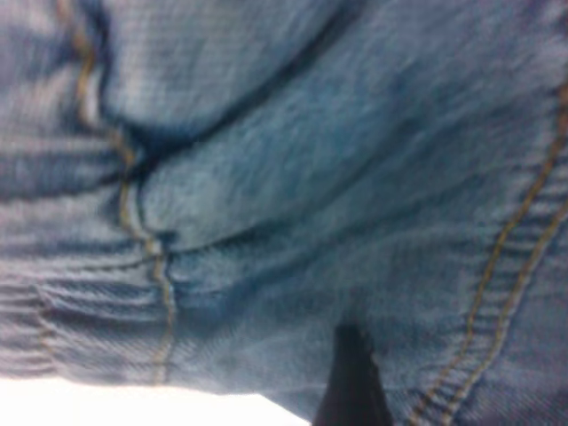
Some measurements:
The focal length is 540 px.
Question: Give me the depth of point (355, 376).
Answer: Around 100mm.

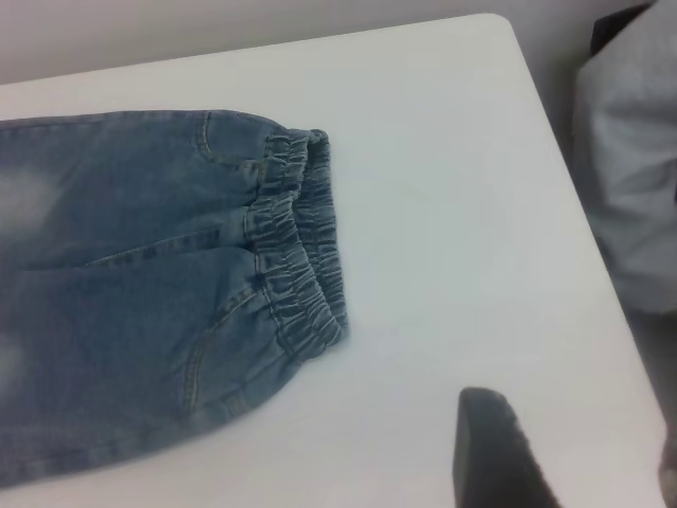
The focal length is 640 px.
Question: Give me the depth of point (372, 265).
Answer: Around 520mm.

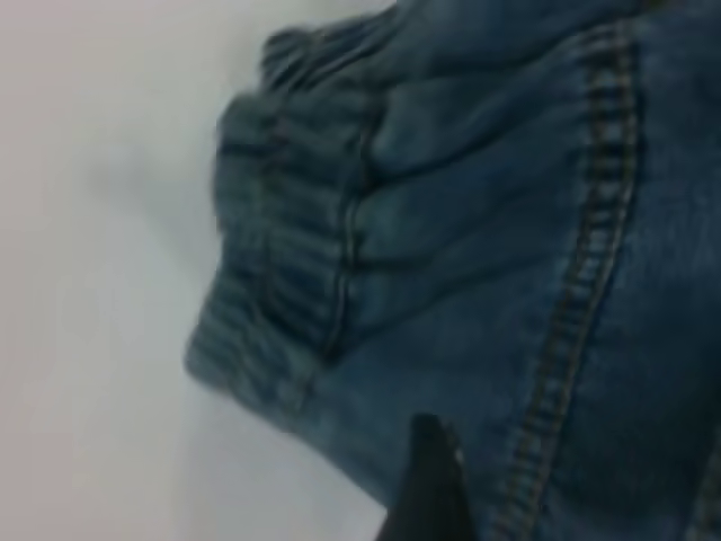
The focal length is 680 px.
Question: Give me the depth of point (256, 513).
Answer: Around 315mm.

